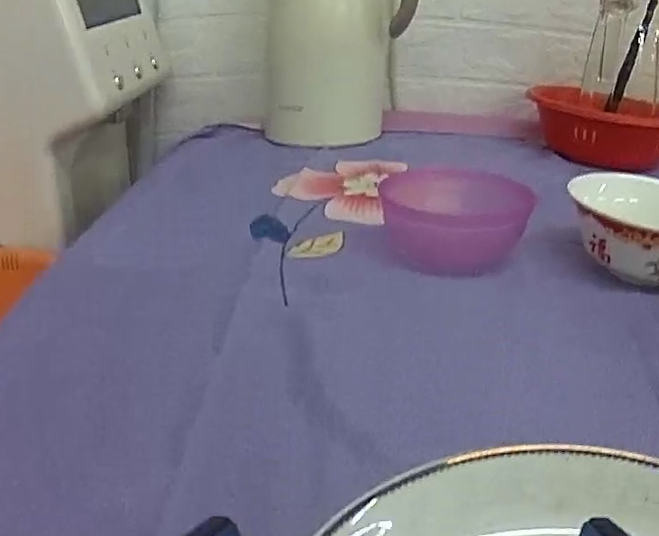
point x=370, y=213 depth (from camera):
50.3 cm
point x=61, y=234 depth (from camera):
66.2 cm
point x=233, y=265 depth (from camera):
42.0 cm
